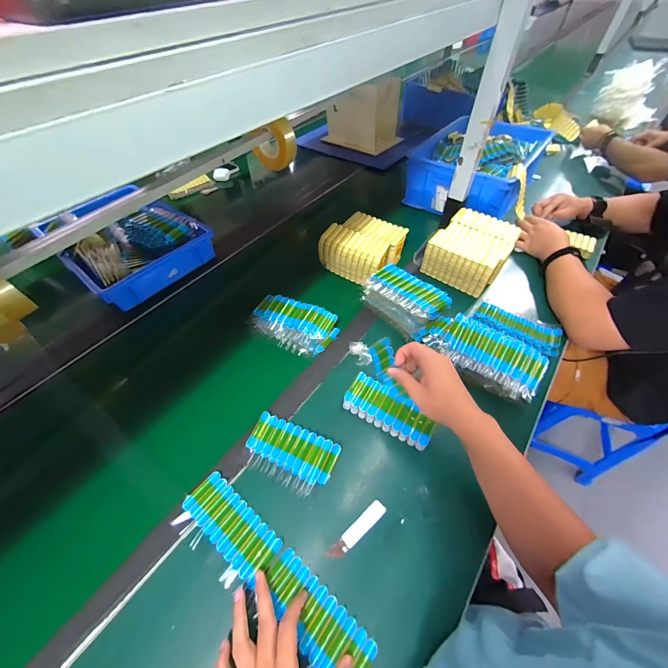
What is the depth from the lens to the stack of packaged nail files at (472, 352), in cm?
54.2
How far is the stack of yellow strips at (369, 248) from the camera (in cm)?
73.6
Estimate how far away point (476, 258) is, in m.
0.674
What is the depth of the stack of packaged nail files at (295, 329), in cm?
61.8
